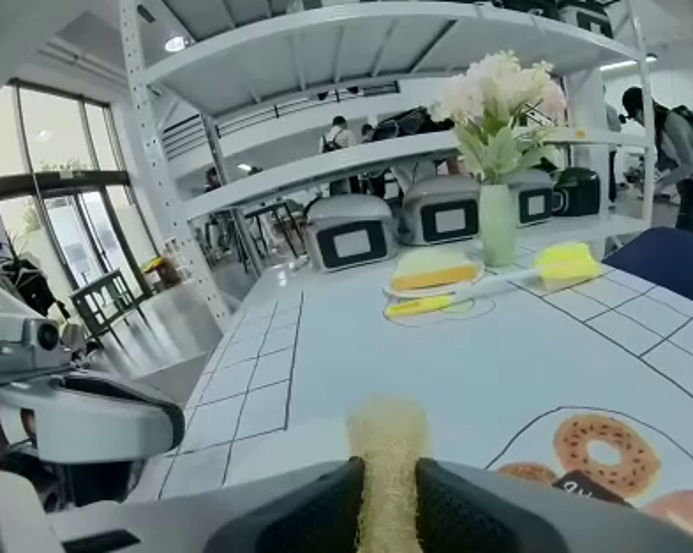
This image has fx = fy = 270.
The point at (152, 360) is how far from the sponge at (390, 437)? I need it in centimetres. Somewhere around 235.0 centimetres.
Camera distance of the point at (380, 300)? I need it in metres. That's 0.383 metres.
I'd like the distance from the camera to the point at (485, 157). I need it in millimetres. Roughly 318 millimetres from the viewpoint.
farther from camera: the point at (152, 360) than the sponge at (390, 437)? yes
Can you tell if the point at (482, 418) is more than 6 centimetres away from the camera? yes
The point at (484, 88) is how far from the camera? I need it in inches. Somewhere near 9.8 inches.
